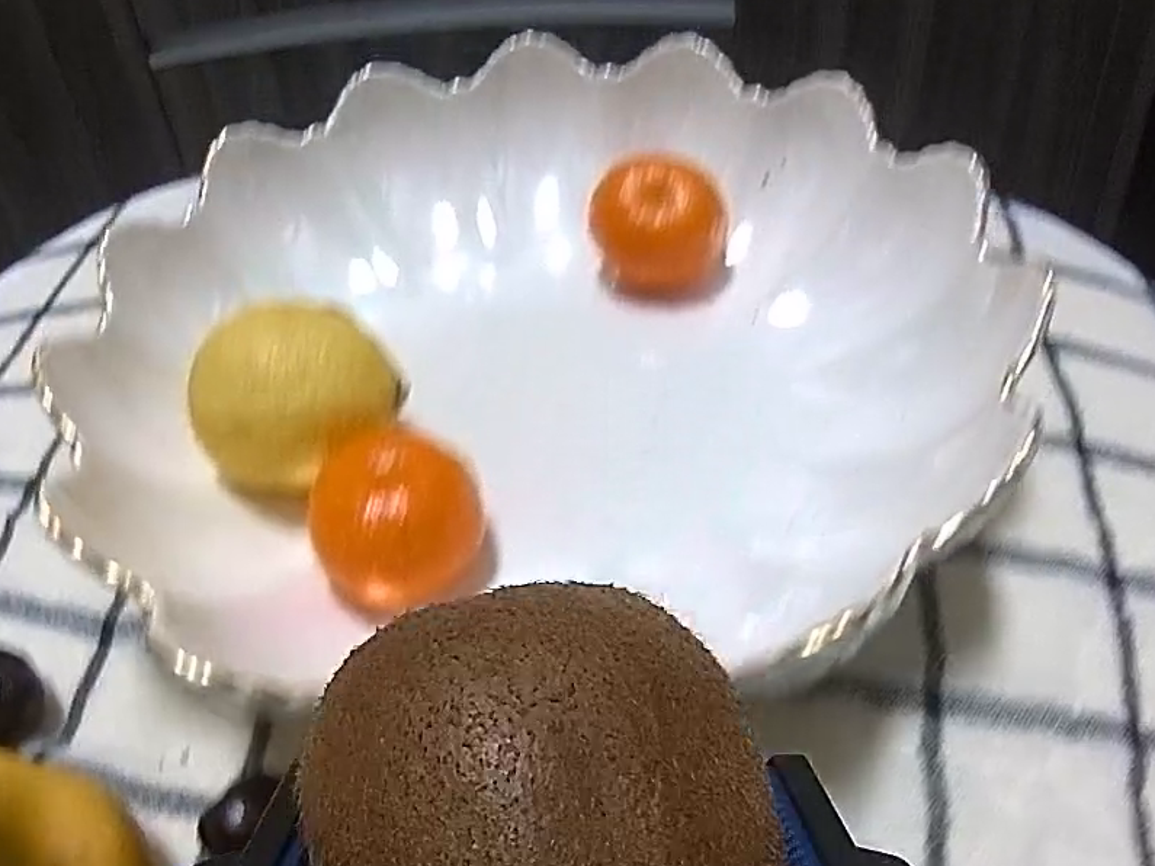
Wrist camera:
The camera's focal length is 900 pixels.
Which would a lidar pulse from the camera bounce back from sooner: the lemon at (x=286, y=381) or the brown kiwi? the brown kiwi
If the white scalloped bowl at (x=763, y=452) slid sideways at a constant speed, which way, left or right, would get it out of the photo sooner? right
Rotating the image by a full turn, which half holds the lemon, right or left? left
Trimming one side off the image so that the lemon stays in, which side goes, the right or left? right
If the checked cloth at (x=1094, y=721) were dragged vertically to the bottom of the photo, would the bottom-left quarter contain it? no
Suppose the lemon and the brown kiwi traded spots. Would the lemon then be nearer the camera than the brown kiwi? yes
